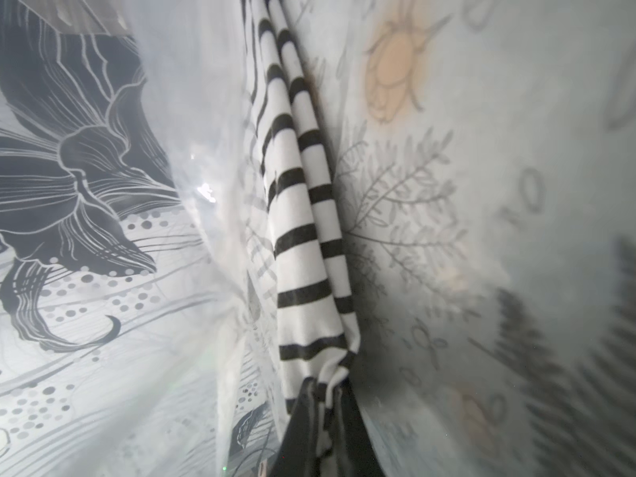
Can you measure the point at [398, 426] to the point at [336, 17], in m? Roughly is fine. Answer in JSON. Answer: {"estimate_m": 0.14}
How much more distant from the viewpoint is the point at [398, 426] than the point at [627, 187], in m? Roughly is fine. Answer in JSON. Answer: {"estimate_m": 0.08}
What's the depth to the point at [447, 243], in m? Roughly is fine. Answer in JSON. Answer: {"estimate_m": 0.06}
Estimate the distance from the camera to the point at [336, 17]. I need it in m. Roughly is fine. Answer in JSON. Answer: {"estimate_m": 0.08}
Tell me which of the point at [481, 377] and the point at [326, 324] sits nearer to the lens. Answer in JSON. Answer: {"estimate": "point at [481, 377]"}
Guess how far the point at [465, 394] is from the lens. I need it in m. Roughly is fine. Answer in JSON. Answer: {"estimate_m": 0.07}
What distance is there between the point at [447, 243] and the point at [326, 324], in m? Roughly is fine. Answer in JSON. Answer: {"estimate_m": 0.04}
